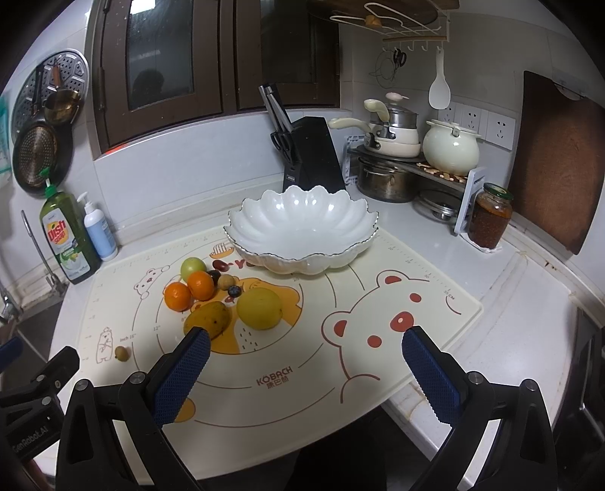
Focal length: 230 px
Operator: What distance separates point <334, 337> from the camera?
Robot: 11.7in.
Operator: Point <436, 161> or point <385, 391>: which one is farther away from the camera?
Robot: Point <436, 161>.
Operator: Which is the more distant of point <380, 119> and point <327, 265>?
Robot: Point <380, 119>.
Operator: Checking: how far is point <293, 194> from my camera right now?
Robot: 21.0in.
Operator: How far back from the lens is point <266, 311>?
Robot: 11.3in.
